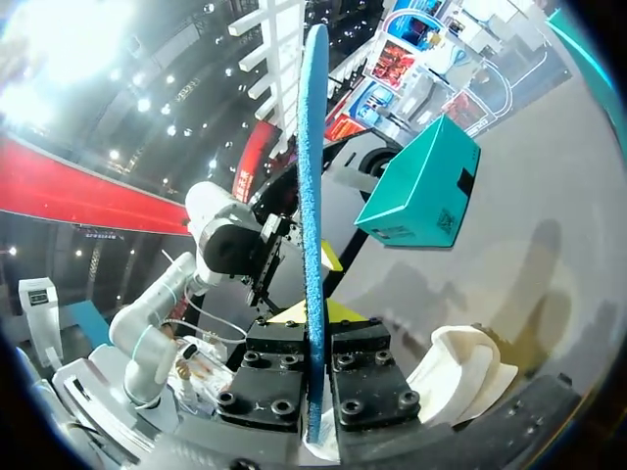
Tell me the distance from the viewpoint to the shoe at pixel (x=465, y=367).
110 mm
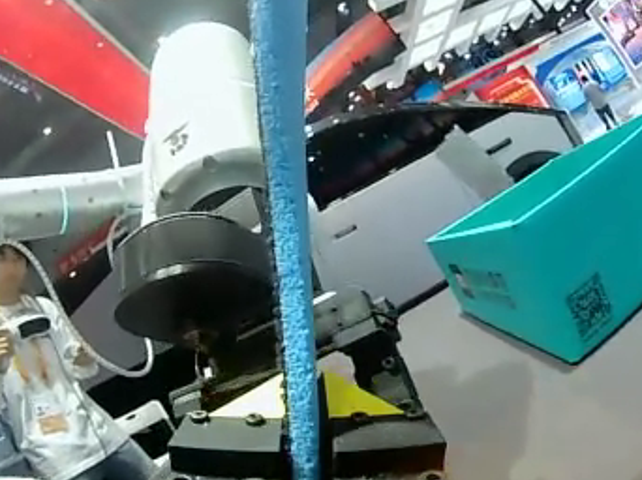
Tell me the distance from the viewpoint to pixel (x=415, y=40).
6553 mm
